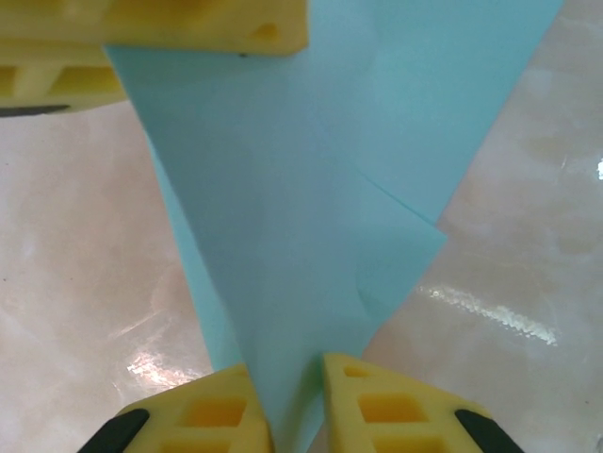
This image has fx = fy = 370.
Operator: Find the depth of pixel 578,228. (in inches) Round it.
Robot: Approximately 4in
Operator: Find the depth of pixel 497,209. (in inches) Round it.
Robot: Approximately 4in
Operator: Find the depth of pixel 448,250. (in inches) Round it.
Robot: Approximately 4in
Operator: Find the depth of pixel 355,255. (in inches) Round it.
Robot: Approximately 4in
Operator: Find the depth of pixel 190,242. (in inches) Round it.
Robot: Approximately 4in
Operator: Find the depth of pixel 84,206. (in inches) Round it.
Robot: Approximately 4in
